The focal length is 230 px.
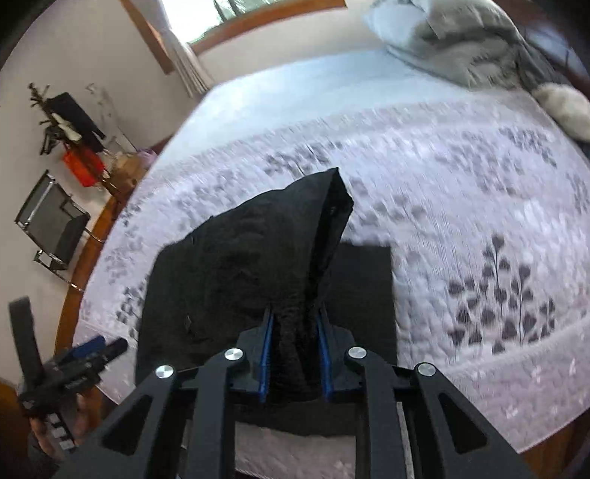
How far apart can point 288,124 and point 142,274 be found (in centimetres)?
56.8

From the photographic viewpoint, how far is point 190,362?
0.218m

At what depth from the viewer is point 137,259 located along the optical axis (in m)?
0.469

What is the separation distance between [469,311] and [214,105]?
4.403 feet

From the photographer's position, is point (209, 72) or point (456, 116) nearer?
point (456, 116)

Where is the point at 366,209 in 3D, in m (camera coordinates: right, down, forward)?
(0.111, -0.047, 0.345)

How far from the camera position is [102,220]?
5.771 feet

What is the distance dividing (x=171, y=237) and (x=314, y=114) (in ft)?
1.727

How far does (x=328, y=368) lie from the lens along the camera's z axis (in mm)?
70

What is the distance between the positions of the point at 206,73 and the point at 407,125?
1938 mm

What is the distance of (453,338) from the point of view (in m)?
0.205

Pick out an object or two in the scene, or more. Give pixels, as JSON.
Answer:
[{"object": "black pants", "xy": [265, 250]}, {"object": "chair", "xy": [55, 228]}]

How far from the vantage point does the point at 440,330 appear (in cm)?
21.6

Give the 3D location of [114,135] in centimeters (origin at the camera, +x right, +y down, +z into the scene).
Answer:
(-195.6, -116.7, 174.1)

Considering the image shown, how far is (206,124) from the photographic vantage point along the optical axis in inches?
35.40

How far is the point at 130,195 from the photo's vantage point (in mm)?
1954

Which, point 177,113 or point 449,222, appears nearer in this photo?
point 449,222

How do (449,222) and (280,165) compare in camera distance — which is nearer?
(449,222)
